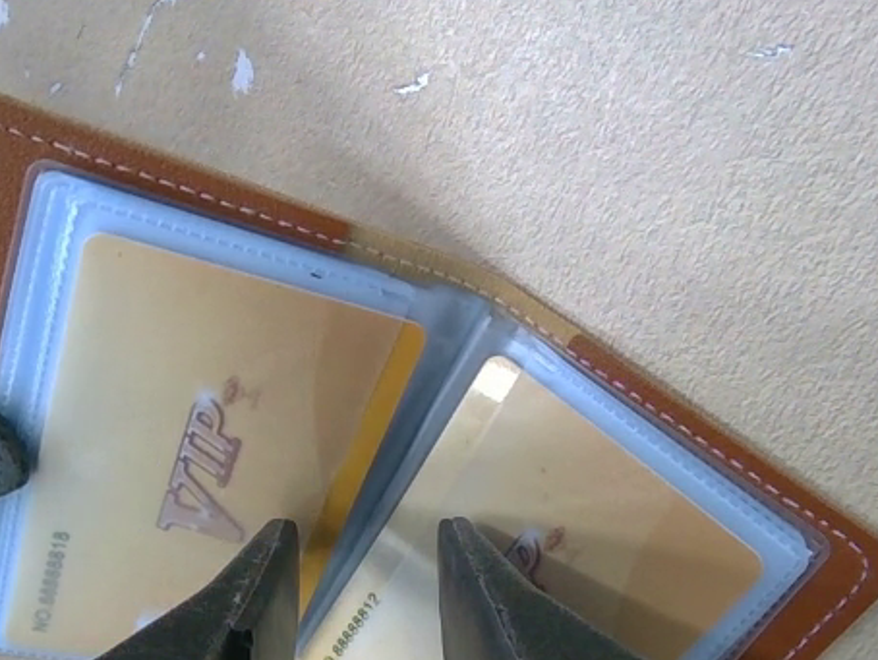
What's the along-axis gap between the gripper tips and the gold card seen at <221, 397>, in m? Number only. 0.013
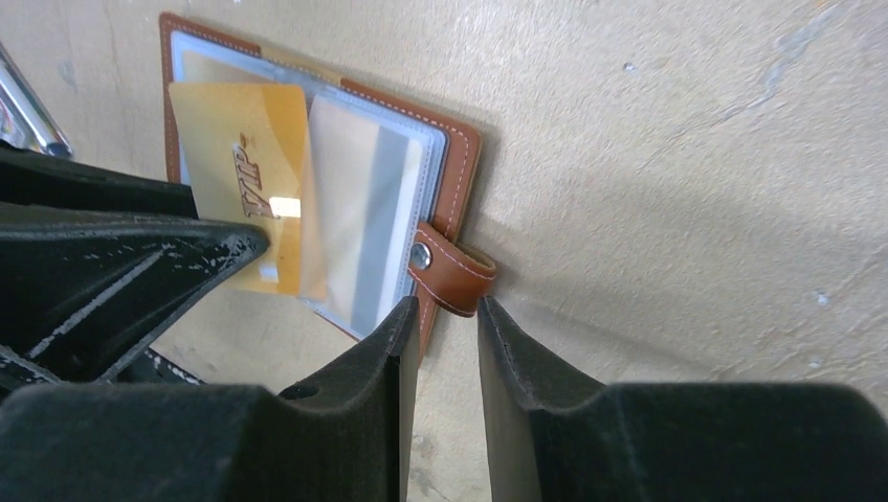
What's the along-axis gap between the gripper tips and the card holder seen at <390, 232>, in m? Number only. 0.027
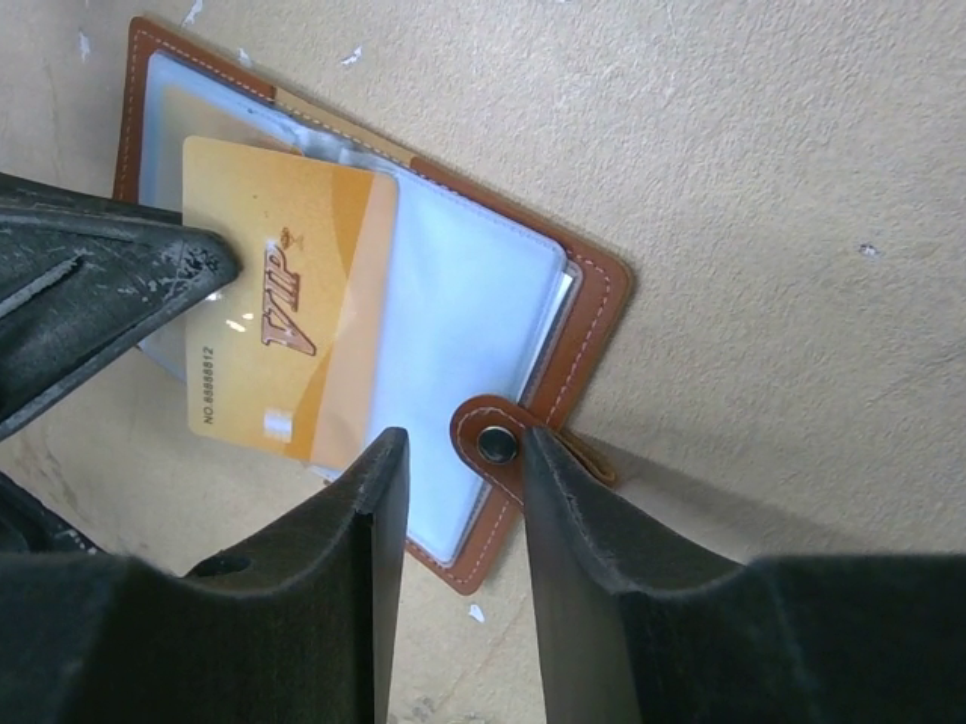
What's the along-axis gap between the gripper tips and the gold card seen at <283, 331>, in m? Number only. 0.036
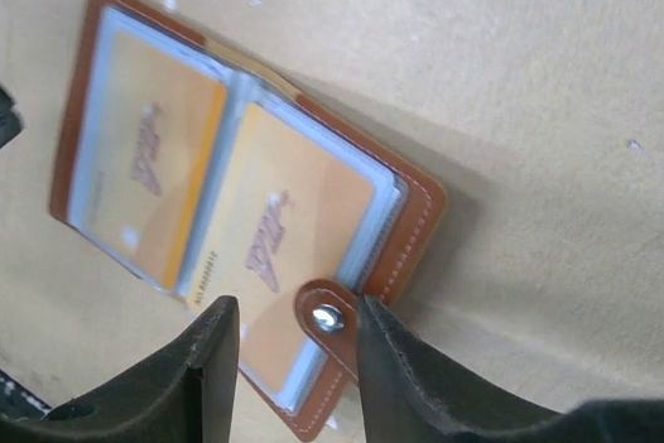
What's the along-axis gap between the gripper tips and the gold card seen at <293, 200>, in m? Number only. 0.040
